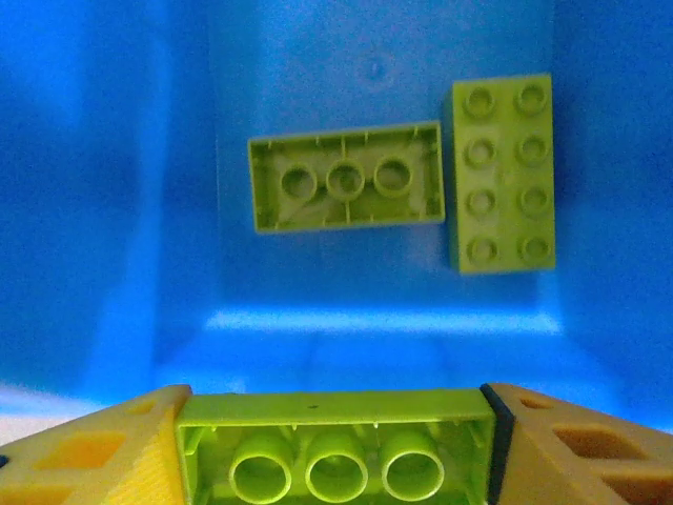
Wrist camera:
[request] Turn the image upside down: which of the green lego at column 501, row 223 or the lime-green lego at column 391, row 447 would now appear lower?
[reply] The green lego
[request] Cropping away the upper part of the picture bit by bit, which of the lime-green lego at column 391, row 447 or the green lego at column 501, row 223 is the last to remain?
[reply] The lime-green lego
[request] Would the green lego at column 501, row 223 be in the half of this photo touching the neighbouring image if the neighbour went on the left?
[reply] No
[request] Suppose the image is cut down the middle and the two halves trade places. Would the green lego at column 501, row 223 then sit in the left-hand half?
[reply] Yes
